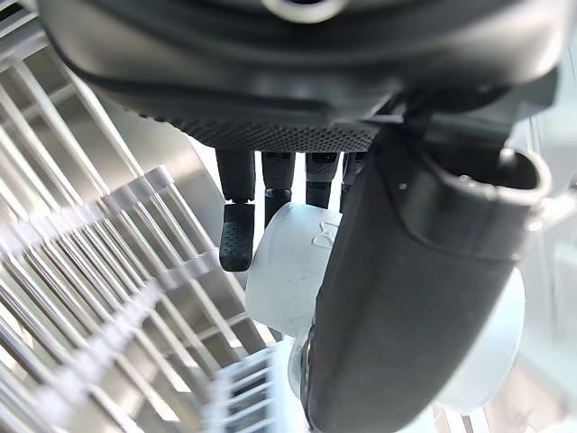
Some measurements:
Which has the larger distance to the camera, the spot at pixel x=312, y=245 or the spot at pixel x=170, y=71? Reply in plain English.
The spot at pixel x=312, y=245 is farther.
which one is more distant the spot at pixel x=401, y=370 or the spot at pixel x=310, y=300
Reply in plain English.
It would be the spot at pixel x=310, y=300.
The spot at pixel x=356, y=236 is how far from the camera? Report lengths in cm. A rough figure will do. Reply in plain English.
6 cm from the camera.
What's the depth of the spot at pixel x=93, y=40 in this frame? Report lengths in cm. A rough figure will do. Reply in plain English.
Roughly 4 cm from the viewpoint.
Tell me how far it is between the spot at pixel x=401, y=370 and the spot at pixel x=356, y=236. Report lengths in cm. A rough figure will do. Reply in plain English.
Just about 3 cm.
